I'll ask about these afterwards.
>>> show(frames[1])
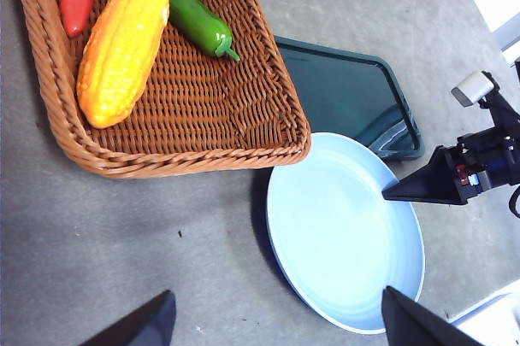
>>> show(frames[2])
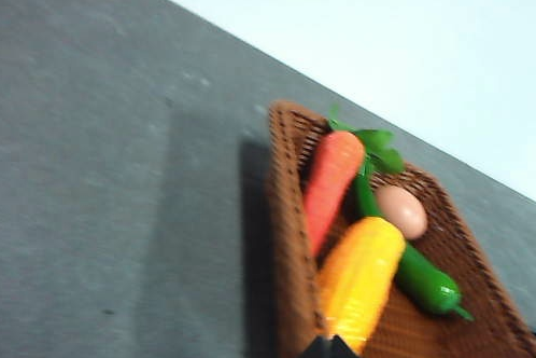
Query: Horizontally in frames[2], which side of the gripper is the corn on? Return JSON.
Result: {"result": "right"}
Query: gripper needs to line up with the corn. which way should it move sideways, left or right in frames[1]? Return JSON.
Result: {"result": "left"}
